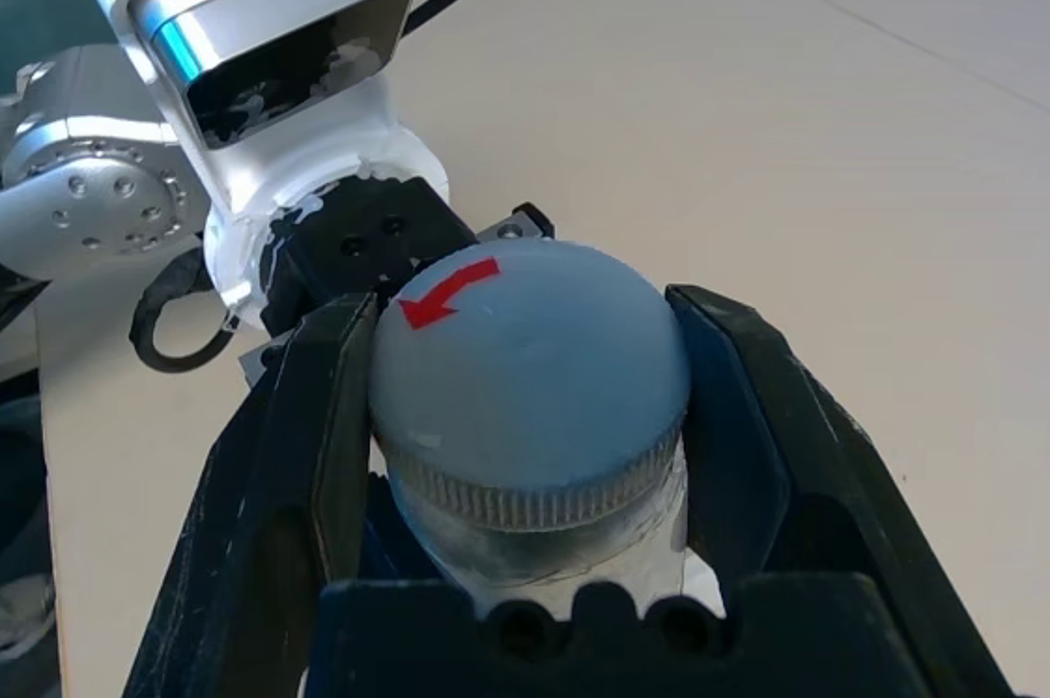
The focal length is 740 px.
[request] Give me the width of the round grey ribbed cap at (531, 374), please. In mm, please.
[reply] 48
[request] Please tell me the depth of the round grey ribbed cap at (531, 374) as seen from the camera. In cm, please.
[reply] 11.2
